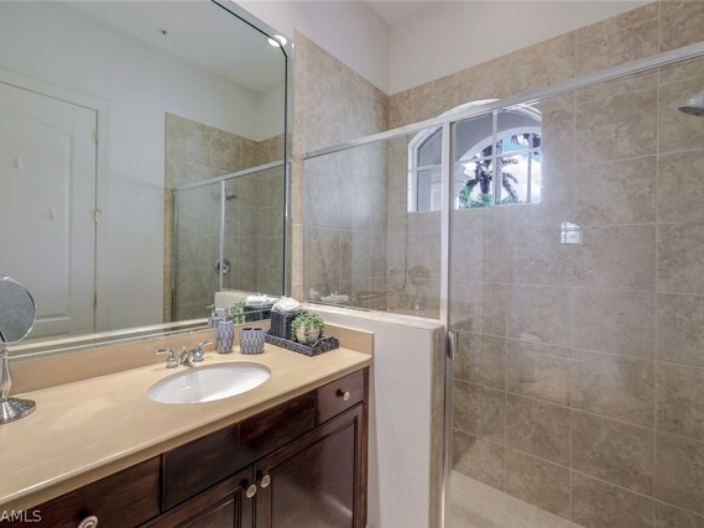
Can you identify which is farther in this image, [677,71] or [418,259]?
[418,259]

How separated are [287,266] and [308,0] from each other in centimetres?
153

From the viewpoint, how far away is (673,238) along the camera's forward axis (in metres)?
1.42

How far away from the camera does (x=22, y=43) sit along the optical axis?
3.20 ft

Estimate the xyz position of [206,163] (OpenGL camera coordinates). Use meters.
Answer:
(-0.64, 0.44, -1.42)

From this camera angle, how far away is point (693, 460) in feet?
4.56

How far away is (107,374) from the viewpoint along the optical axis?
1.10m

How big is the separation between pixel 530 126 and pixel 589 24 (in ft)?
2.16

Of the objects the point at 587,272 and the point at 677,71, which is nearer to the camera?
the point at 677,71

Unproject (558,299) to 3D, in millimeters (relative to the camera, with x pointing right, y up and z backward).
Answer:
(1070, -186, -1698)

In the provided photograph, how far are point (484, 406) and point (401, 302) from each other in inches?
30.1

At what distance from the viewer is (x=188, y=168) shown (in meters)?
1.35

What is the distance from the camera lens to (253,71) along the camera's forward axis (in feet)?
5.27

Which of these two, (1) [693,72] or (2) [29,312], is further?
(1) [693,72]

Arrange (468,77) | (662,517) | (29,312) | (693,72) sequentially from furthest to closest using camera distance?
1. (468,77)
2. (662,517)
3. (693,72)
4. (29,312)

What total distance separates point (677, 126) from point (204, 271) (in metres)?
2.13

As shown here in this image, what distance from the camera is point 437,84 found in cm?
226

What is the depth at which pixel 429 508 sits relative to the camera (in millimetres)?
1279

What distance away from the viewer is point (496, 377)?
6.07 feet

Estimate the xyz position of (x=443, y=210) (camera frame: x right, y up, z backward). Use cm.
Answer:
(41, 24, -147)

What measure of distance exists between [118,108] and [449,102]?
190cm

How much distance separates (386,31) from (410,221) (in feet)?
5.08

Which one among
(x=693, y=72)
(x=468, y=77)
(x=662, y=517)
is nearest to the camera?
(x=693, y=72)
